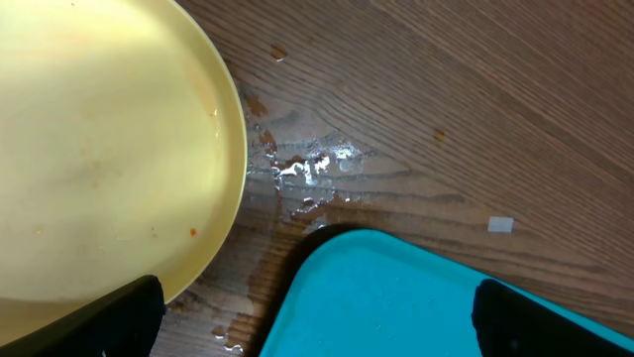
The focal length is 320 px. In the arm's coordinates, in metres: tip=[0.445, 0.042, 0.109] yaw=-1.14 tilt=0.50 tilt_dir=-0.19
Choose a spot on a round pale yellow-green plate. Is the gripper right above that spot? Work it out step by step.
Round pale yellow-green plate: pixel (124, 138)
Going straight down, the gripper lands at: (261, 223)
Offset right in the image ≈ -0.074 m
Offset up in the image ≈ 0.052 m
Image right, in the arm's axes = (cos(yaw), sin(yaw)) = (cos(-1.14), sin(-1.14)) = (0.418, -0.909)
Image up, in the arm's axes = (-sin(yaw), cos(yaw)) = (0.909, 0.418)
Move = offset right × image right + offset up × image up = -0.074 × (0.418, -0.909) + 0.052 × (0.909, 0.418) = (0.016, 0.089) m
Goal = tip + move = (0.445, 0.042) + (0.016, 0.089) = (0.461, 0.131) m
Length of the move = √(0.016² + 0.089²) = 0.090 m
Lined up (within 0.02 m)? 0.090 ≥ 0.02, so no
